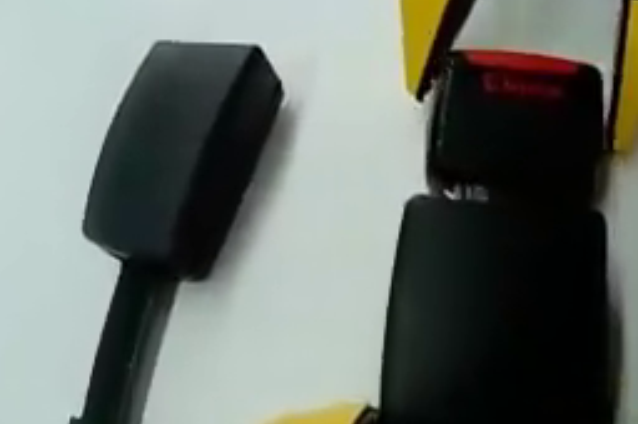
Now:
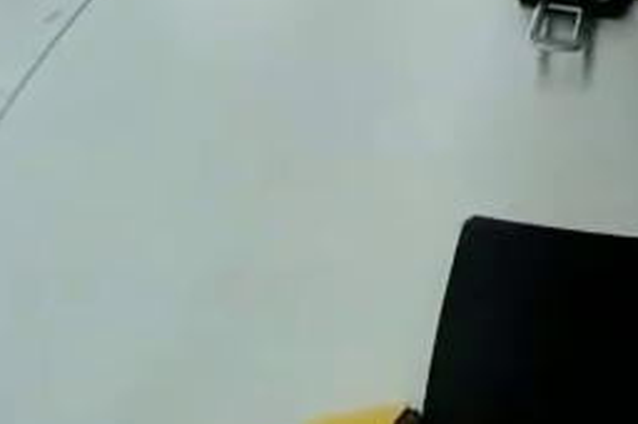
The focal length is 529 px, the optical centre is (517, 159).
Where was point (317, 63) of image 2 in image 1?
out of view
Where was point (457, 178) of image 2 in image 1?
[200, 30]
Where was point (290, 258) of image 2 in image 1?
[86, 95]
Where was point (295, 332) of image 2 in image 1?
[75, 142]
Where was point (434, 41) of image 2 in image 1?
out of view
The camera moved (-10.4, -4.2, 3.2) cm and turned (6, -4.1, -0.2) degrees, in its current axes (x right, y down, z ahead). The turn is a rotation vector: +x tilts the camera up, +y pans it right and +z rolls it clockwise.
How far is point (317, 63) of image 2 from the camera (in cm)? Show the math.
Same point in image 1: out of view, so can't triangulate
Depth ≈ 21.9 cm
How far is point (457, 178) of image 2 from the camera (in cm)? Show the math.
Same point in image 1: (200, 30)
Lens distortion: too large to triangulate
Depth ≈ 17.9 cm
